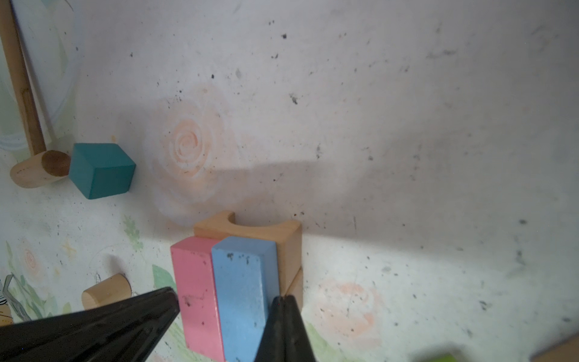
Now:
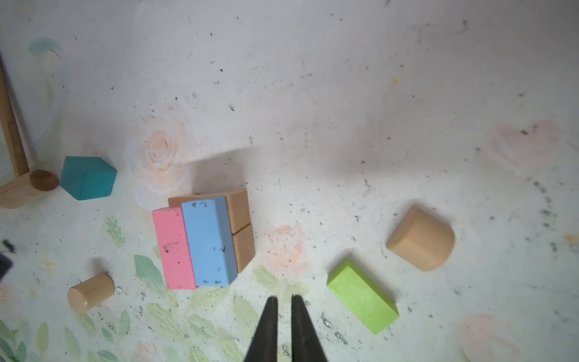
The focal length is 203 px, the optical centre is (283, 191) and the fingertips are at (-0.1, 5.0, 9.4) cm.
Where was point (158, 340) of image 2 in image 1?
[174, 358]
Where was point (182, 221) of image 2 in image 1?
[211, 272]
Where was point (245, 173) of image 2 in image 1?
[301, 199]
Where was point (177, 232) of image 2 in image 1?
[203, 285]
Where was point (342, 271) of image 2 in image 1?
out of view
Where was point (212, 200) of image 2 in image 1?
[258, 255]
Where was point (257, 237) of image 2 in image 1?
[308, 287]
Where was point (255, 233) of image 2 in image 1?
[306, 282]
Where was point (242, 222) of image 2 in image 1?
[293, 273]
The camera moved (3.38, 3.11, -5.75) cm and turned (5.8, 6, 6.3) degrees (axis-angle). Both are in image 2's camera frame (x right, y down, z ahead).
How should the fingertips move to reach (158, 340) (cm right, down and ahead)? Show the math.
Same point in image 1: (174, 358)
Lens distortion: small
Without the rotation = (174, 358) rotated by (-5.8, -6, -6.3) degrees = (156, 423)
Parallax in y = 423 - 340 = 83 px
Pixels from centre = 423 - 191 = 232 px
Depth = (focal length × move down - pixels from centre × move ahead) / parallax = (203 × 3.11 - 232 × (-5.75)) / 83 = (631.33 - (-1334)) / 83 = 1965.33 / 83 = 23.7 cm
Right of the camera ≈ -14.7 cm
Down from the camera ≈ 16.3 cm
Offset = (right, down, depth) - fingertips = (-14.7, 16.3, 23.7) - (-0.1, 5.0, 9.4) = (-14.6, 11.3, 14.3) cm
If I closed now, would that point be between the fingertips? no
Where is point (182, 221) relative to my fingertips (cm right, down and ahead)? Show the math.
Same point in image 1: (211, 272)
Lens distortion: small
Without the rotation = (211, 272) rotated by (-5.8, -6, -6.3) degrees = (193, 311)
Parallax in y = 311 - 221 = 90 px
Pixels from centre = 311 - 191 = 120 px
Depth = (focal length × move down - pixels from centre × move ahead) / parallax = (203 × 3.11 - 120 × (-5.75)) / 90 = (631.33 - (-690)) / 90 = 1321.33 / 90 = 14.7 cm
Right of the camera ≈ -7.3 cm
Down from the camera ≈ 2.0 cm
Offset = (right, down, depth) - fingertips = (-7.3, 2.0, 14.7) - (-0.1, 5.0, 9.4) = (-7.2, -3.0, 5.3) cm
If I closed now, would that point be between the fingertips? no
